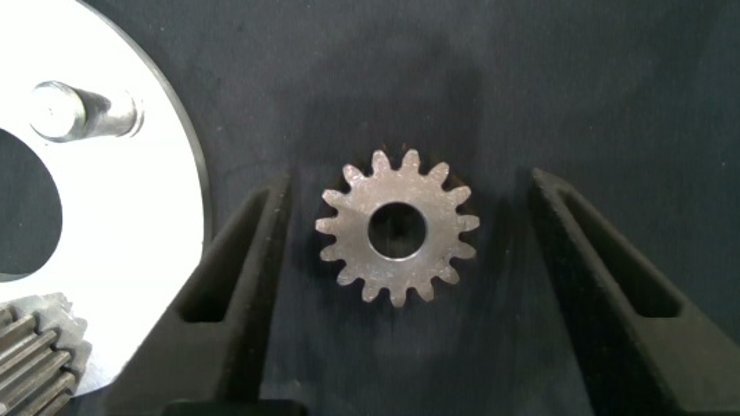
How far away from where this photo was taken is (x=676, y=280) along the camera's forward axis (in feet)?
0.461

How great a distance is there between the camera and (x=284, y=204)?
0.112 meters

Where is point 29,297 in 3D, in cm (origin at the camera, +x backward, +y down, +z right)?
(-14.2, 2.9, -10.8)

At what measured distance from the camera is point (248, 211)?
0.106m

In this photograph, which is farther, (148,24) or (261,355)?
(148,24)

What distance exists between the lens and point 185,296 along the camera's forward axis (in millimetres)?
82

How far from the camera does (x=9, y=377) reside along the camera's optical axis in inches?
4.98

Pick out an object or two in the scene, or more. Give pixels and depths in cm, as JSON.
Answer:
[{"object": "silver toothed gear", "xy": [398, 228], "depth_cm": 13.4}]

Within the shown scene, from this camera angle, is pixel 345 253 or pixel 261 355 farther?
pixel 345 253

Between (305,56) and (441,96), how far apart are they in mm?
41

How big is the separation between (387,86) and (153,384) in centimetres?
9.6

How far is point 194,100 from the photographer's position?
0.133 meters

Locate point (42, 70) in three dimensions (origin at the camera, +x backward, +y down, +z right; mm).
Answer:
(-126, -39, -93)

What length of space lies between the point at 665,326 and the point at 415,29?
95 mm

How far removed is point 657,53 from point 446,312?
0.321ft

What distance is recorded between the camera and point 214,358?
0.232 ft

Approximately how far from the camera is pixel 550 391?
0.151 meters
